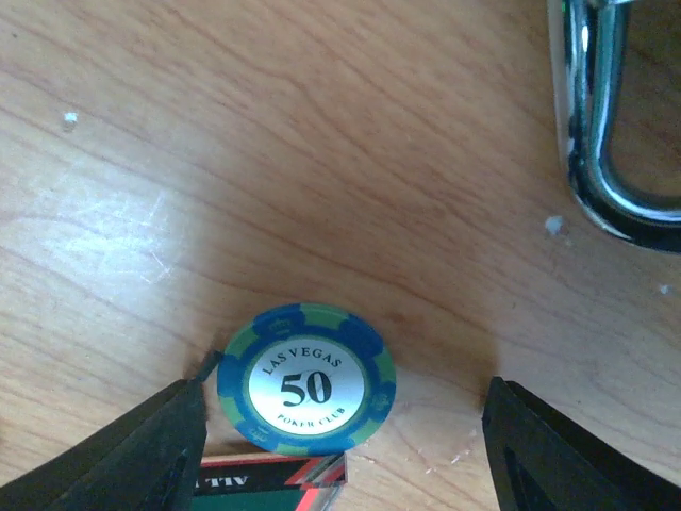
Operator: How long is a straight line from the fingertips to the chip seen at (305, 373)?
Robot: roughly 0.013 metres
